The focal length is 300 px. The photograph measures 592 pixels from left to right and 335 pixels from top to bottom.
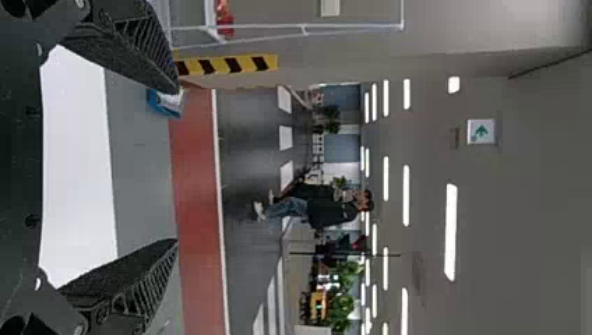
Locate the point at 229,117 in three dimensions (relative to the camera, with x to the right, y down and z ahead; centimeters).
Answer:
(-77.2, -56.3, 351.8)

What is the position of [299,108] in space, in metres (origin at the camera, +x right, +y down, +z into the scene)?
(0.124, -2.137, 11.131)

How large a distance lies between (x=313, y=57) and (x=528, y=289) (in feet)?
8.20

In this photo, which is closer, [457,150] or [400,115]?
[457,150]

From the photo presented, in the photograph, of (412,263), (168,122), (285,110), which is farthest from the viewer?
(285,110)

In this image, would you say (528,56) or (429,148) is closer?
(528,56)

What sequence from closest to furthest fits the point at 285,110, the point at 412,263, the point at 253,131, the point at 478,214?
the point at 478,214 → the point at 253,131 → the point at 412,263 → the point at 285,110

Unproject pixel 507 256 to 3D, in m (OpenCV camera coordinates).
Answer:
(1.910, 0.813, 2.705)

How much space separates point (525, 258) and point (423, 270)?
303.8 cm

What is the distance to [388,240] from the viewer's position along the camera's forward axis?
8.42m

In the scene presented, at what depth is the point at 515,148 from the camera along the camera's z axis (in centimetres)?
255.2

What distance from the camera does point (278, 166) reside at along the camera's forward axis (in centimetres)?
667.0

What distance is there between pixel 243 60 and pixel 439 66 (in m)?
1.41

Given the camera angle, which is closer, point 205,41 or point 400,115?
point 205,41

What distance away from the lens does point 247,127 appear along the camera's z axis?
427.0 cm

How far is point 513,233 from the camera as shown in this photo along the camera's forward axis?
2621 millimetres

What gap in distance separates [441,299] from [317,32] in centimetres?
421.2

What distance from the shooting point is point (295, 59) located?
2.02m

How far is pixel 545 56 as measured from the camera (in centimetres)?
195.9

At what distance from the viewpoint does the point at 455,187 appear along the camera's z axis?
12.559ft

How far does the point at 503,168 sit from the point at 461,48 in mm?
1448

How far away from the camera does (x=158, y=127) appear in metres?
2.06

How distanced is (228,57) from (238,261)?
2.58m
